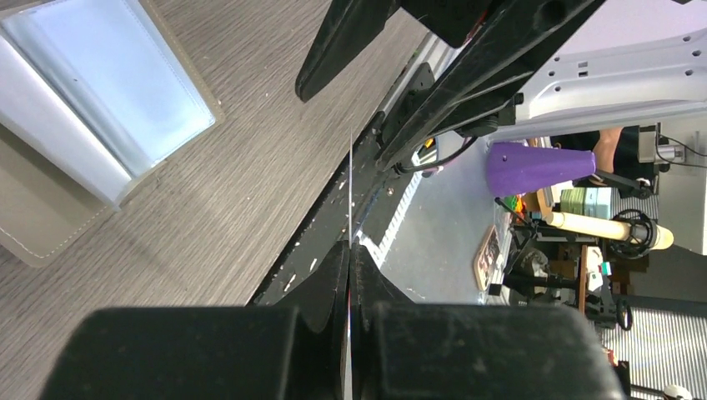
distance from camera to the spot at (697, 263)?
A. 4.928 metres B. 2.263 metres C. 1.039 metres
B. 2.263 metres
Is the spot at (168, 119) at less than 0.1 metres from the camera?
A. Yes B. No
B. No
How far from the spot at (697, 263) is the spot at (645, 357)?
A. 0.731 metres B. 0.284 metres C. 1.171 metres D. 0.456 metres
A. 0.731 metres
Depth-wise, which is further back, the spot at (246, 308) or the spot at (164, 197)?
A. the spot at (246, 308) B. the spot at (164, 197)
B. the spot at (164, 197)
